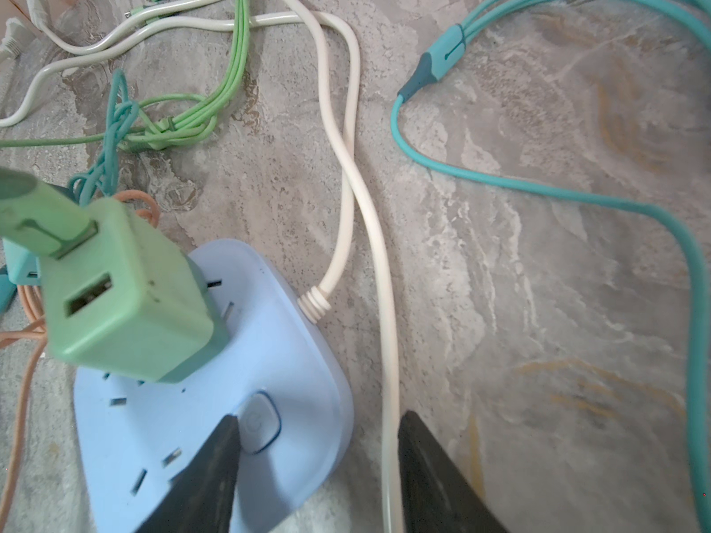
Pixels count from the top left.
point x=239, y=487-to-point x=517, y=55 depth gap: 71 mm
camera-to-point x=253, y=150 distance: 171 mm
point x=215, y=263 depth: 115 mm
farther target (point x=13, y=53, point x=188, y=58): point x=13, y=53
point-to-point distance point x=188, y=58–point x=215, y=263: 189 mm
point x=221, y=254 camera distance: 116 mm
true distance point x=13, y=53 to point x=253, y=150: 340 mm
